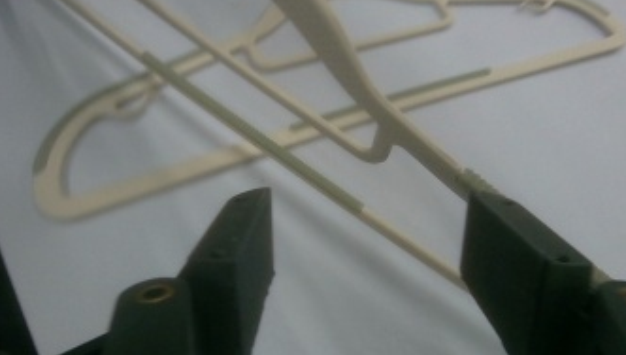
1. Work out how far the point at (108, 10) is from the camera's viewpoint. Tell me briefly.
The point at (108, 10) sits about 10.6 in away.
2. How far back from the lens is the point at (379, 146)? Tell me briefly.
I'd say 9.7 in.
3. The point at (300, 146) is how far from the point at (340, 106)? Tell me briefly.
~1.5 in
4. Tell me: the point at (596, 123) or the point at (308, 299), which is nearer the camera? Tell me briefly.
the point at (308, 299)
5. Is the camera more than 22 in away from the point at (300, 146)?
No
